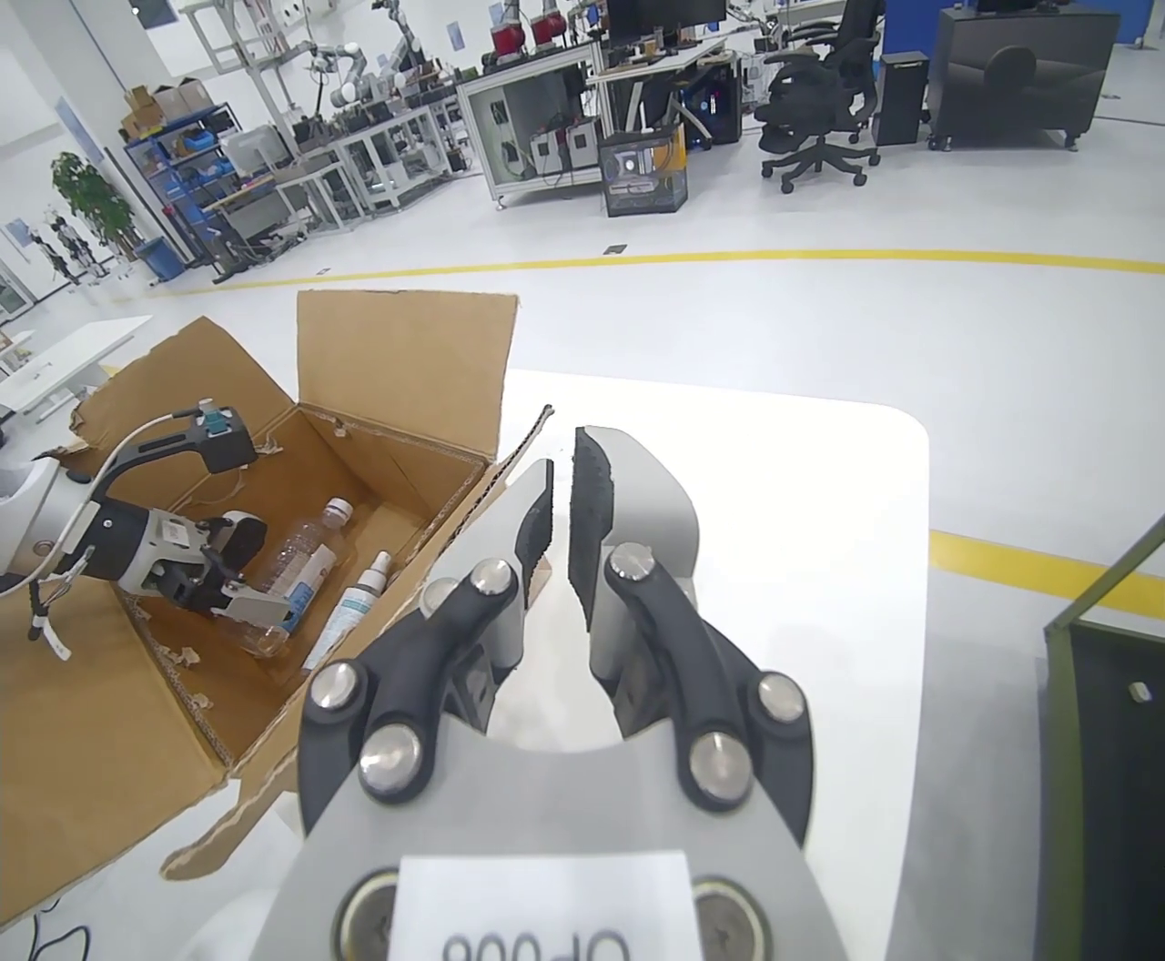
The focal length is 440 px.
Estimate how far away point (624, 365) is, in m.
1.666
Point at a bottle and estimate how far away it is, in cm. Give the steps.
Pixel: (297, 569)
Edges: (268, 558), (318, 589)
Size in pixels = sqrt((318 - 268)^2 + (589 - 558)^2) = 59 px
Actual size ≈ 6.4 cm
Depth = focal length * actual size / size in pixels = 440 * 6.4 / 59 = 47.7 cm
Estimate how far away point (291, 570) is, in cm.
45.1
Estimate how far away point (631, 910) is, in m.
0.045
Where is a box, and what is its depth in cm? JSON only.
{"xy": [131, 729], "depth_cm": 23.3}
